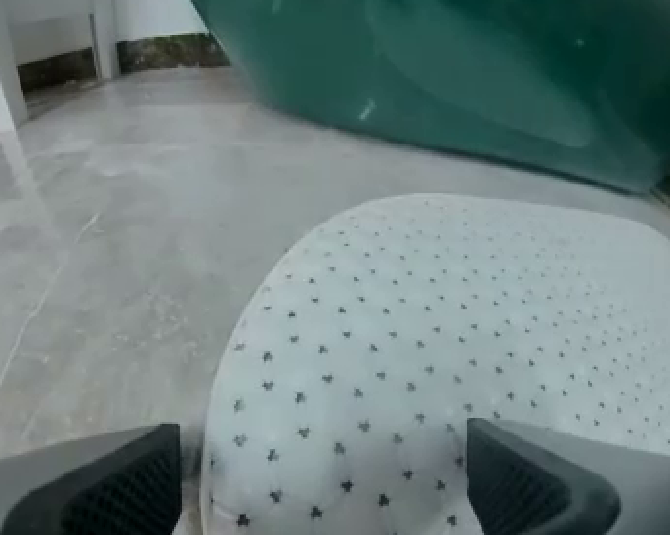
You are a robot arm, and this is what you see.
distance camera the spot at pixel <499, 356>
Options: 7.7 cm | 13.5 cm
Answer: 13.5 cm
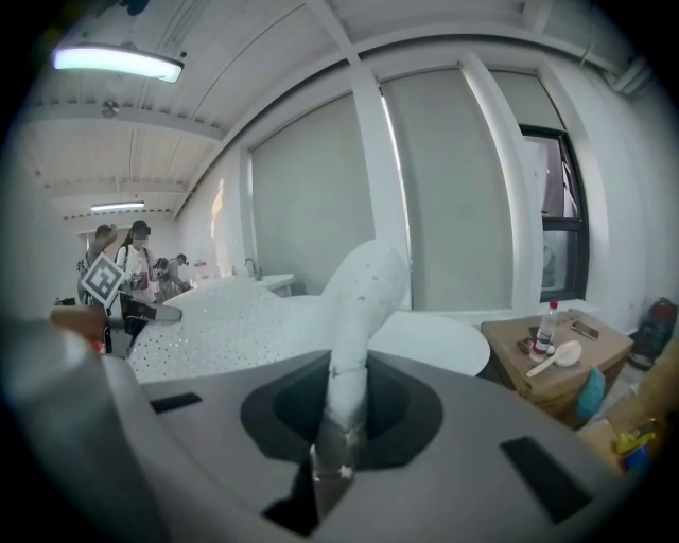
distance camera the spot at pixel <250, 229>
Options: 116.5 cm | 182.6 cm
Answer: 182.6 cm
